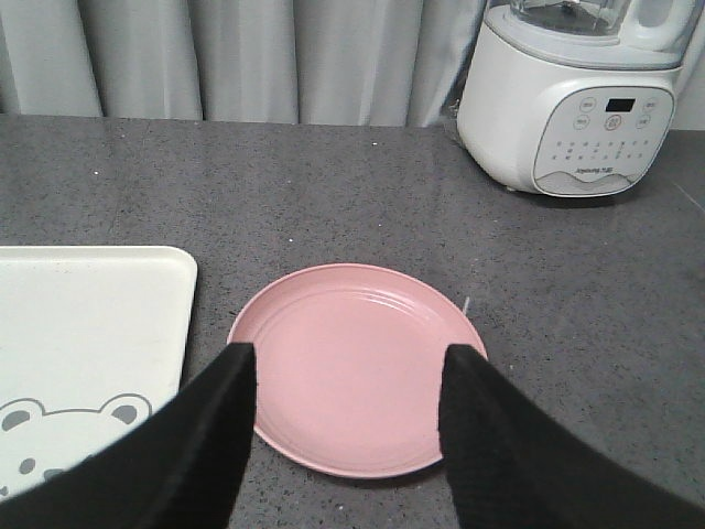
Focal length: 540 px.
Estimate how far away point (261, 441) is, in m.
0.377
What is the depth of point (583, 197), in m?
0.672
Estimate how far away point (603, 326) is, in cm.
50.1
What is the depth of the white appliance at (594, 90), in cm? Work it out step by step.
Actual size ≈ 22.5 cm
Endpoints: (473, 59), (673, 111)
Size in the image = sqrt((673 - 473)^2 + (111 - 59)^2) = 207 px
Distance = focal length * actual size / size in the image = 540 * 22.5 / 207 = 58.7 cm
